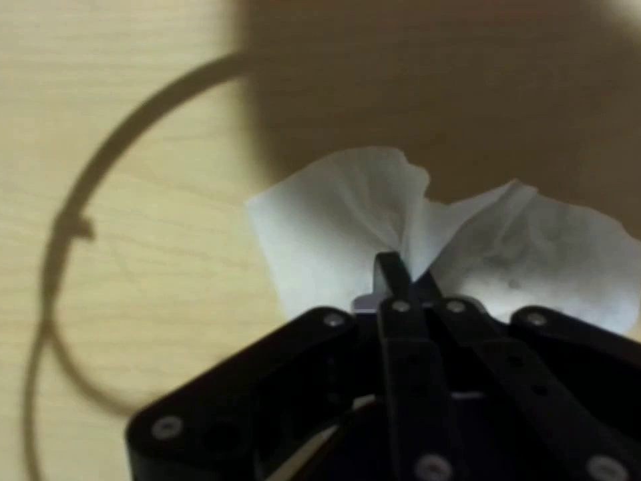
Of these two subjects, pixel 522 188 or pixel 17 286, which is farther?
pixel 17 286

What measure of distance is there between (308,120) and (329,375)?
0.108m

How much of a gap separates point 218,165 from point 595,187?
0.456ft

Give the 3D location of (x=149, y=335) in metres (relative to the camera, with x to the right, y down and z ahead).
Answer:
(-0.068, 0.037, 0.193)

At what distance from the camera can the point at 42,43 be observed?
220mm

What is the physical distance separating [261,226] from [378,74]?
0.074 m

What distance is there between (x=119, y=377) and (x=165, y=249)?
5.3 cm

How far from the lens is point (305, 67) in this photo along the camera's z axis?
0.643 feet

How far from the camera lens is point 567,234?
0.541 ft

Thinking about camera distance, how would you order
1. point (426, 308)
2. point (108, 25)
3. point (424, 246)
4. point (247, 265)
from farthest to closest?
point (108, 25)
point (247, 265)
point (424, 246)
point (426, 308)

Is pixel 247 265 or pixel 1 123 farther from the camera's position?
pixel 1 123

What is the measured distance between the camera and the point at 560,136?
0.175 meters

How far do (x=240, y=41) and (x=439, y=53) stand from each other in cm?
8.1

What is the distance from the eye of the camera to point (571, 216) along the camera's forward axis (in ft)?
0.547

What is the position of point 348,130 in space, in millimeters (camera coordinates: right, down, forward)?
(11, -42, 189)

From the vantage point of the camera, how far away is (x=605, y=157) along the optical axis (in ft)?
0.563

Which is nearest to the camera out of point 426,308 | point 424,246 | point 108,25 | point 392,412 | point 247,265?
point 392,412

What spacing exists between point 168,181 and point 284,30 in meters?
0.078

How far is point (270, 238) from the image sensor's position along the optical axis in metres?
0.186

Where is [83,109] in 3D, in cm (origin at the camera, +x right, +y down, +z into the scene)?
(-10.3, -5.7, 21.1)

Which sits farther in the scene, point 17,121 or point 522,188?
point 17,121

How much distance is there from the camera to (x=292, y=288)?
183mm

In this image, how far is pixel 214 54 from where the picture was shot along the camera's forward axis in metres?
0.204
